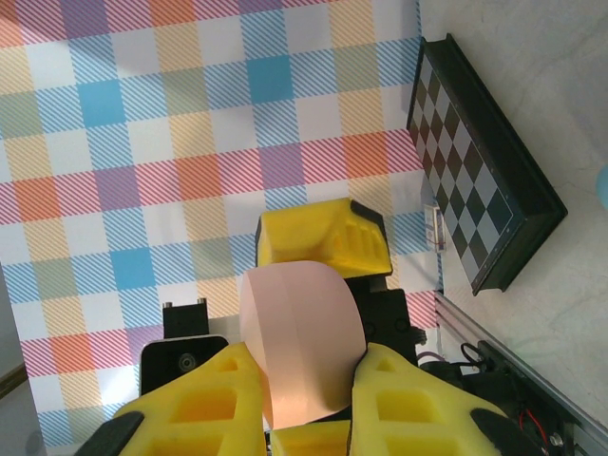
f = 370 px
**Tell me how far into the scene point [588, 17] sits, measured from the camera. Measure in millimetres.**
312mm

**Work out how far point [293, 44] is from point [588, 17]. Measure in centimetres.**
53.9cm

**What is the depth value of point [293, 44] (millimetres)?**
745mm

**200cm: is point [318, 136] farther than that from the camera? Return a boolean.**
false

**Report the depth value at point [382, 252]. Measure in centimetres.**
14.9cm

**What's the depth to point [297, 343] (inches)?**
3.2in

